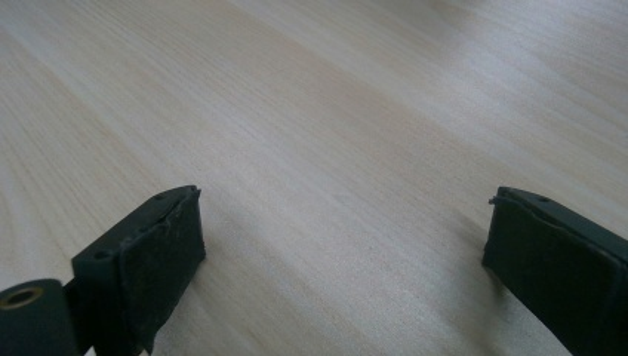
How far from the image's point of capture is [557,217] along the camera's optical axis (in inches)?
2.58

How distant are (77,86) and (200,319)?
109mm

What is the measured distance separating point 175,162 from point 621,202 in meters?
0.15

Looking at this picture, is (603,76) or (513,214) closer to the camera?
(513,214)

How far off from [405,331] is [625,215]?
85 mm

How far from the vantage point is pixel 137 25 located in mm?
149

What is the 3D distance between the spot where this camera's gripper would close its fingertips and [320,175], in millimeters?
10

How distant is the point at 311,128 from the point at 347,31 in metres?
0.06

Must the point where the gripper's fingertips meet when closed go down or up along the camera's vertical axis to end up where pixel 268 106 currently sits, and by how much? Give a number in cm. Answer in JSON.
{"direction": "up", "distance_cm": 3.5}

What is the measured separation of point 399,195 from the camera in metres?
0.11

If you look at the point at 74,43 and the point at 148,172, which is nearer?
the point at 148,172

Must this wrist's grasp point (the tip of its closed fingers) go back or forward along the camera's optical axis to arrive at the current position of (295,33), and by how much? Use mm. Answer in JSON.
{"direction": "forward", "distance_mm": 35}

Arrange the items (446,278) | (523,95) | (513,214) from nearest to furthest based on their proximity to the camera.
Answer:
(513,214) < (446,278) < (523,95)

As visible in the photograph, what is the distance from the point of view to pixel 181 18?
15.2cm

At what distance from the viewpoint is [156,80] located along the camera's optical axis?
0.437ft

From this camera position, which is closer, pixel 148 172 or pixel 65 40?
pixel 148 172

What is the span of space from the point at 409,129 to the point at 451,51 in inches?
1.94

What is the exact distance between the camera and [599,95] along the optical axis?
13.0 cm

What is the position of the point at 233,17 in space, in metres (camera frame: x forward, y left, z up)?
(0.152, 0.038, 0.076)

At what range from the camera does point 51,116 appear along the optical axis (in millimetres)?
124

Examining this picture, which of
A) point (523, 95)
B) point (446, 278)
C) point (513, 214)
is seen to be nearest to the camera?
point (513, 214)

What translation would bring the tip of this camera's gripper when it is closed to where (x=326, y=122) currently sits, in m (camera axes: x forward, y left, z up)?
(0.011, 0.004, 0.028)

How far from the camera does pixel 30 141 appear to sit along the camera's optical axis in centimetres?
11.9

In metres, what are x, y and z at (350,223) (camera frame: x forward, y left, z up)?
(0.105, -0.012, -0.015)

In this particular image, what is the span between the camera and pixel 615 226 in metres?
0.10

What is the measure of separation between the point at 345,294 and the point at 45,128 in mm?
127

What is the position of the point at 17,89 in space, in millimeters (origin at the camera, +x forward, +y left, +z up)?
(131, 121, 36)
